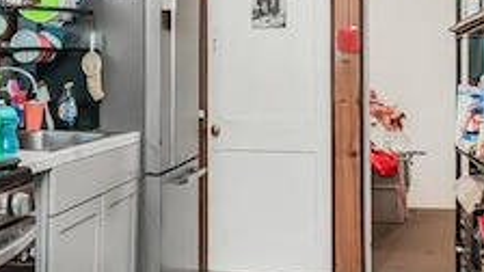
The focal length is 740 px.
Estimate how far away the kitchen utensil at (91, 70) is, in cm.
317.8
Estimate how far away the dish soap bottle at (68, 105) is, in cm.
318.3
